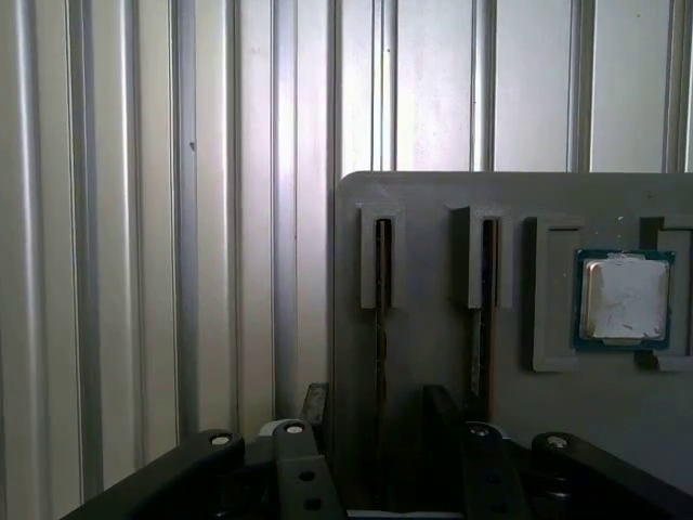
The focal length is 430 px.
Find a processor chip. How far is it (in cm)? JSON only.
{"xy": [623, 297], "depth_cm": 15.3}
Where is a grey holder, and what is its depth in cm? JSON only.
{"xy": [432, 195], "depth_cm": 16.0}
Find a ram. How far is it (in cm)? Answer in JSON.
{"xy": [381, 267], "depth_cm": 14.3}
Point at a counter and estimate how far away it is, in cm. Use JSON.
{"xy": [129, 218], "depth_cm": 16.9}
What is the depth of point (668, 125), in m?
0.170
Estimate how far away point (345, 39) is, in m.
0.166
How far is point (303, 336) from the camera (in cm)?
17.2
